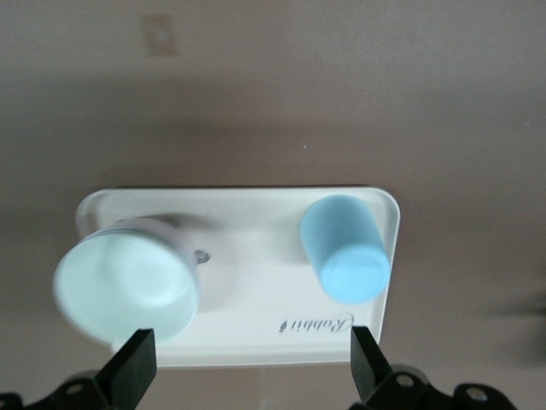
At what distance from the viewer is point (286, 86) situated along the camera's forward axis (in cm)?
27.9

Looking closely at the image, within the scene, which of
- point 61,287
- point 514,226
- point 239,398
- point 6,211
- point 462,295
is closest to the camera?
point 61,287

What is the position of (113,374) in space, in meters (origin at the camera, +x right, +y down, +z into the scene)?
(-0.057, 0.058, 0.114)

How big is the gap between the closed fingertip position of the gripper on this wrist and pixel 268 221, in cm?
17.0

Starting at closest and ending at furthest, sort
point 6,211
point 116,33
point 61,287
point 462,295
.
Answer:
point 116,33
point 61,287
point 6,211
point 462,295

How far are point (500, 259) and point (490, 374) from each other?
0.179 metres

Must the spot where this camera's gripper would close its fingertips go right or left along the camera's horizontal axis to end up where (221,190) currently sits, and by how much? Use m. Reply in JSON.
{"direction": "left", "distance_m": 0.041}

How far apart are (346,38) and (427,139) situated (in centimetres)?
11.6

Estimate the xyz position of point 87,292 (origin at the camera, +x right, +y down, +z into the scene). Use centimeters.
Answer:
(-17.5, 7.8, 30.6)

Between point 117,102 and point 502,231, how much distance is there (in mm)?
394

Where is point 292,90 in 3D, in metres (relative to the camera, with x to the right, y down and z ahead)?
(0.014, -0.101, 0.280)

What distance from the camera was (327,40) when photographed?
266 millimetres

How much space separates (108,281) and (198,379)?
7.07 inches

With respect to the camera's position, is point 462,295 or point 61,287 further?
point 462,295

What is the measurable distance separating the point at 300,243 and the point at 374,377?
226mm

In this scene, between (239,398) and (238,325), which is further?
(239,398)

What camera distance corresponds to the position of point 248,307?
1.207ft

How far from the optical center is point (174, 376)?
0.407 meters

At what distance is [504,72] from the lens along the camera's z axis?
0.280 m

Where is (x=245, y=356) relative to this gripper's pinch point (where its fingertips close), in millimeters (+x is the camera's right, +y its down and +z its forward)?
(-26, 116, 233)

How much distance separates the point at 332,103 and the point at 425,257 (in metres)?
0.193

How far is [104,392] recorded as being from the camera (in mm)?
108

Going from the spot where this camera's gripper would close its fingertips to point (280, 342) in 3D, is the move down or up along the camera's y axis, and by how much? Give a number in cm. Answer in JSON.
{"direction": "down", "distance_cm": 9.6}

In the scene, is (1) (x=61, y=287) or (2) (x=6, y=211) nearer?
(1) (x=61, y=287)

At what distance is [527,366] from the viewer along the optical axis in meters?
0.423

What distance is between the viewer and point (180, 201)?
0.315 m

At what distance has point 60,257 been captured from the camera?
13.23 inches
